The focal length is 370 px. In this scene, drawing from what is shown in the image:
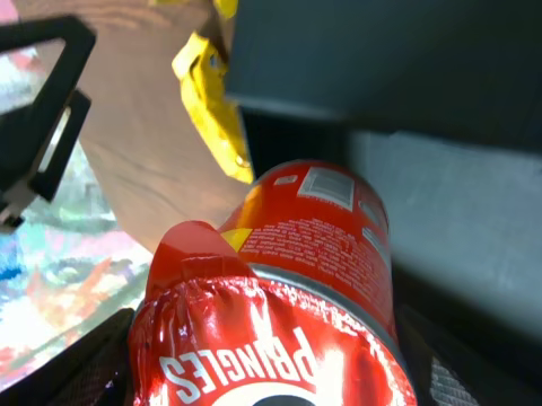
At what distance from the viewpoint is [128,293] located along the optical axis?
4.228ft

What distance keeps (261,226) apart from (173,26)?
0.273m

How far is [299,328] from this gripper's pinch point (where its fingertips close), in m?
0.026

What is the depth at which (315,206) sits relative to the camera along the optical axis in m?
0.105

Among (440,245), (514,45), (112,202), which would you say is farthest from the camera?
(112,202)

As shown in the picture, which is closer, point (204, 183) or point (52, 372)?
point (52, 372)

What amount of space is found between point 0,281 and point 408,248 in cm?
114.9

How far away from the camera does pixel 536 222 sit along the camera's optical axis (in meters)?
0.174

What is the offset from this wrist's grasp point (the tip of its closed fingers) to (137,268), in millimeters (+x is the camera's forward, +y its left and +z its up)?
(1187, 471, -200)

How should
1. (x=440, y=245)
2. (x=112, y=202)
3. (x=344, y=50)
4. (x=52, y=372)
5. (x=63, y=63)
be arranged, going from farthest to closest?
(x=112, y=202) → (x=440, y=245) → (x=63, y=63) → (x=344, y=50) → (x=52, y=372)

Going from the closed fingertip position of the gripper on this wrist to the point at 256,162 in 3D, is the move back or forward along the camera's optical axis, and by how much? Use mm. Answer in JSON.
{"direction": "forward", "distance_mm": 88}

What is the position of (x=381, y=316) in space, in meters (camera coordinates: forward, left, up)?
(0.078, -0.023, -0.024)

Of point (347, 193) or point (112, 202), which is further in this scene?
point (112, 202)

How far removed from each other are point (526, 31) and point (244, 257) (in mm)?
81

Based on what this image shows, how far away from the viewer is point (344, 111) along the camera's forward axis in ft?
0.392

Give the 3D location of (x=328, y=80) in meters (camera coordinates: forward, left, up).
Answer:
(0.123, -0.019, 0.041)

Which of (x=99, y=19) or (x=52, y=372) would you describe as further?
(x=99, y=19)

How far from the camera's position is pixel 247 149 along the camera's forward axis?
17.7cm

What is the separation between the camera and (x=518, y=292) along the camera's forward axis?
19.8 centimetres

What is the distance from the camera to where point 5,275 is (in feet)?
3.269

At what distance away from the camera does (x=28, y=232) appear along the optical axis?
39.61 inches

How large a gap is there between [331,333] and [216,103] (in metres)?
0.234

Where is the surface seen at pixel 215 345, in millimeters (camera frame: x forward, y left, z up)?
(75, 11, -29)

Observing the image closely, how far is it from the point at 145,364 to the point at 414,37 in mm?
107

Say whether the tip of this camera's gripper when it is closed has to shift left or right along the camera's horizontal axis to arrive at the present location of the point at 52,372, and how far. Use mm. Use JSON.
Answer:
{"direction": "left", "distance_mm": 35}

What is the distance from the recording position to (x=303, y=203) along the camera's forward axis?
0.106 meters

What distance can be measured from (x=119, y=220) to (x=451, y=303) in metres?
0.763
